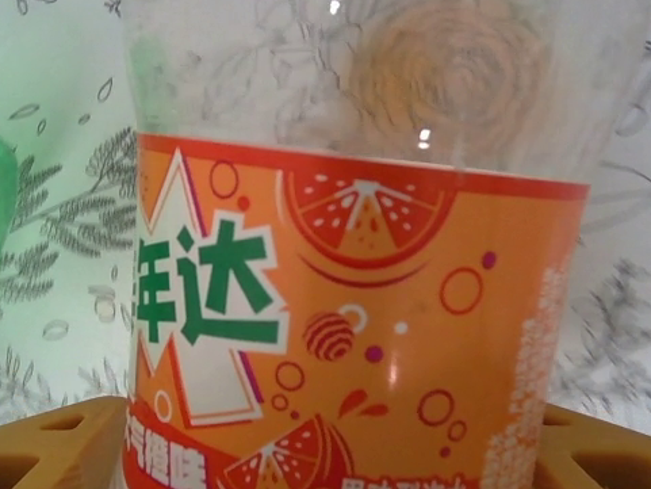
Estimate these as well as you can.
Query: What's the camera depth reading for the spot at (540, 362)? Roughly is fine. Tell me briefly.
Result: Looks like 0.06 m.
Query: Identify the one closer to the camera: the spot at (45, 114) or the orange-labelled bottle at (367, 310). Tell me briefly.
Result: The orange-labelled bottle at (367, 310) is nearer.
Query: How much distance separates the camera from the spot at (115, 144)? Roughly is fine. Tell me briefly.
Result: The camera is 0.13 m from the spot at (115, 144).
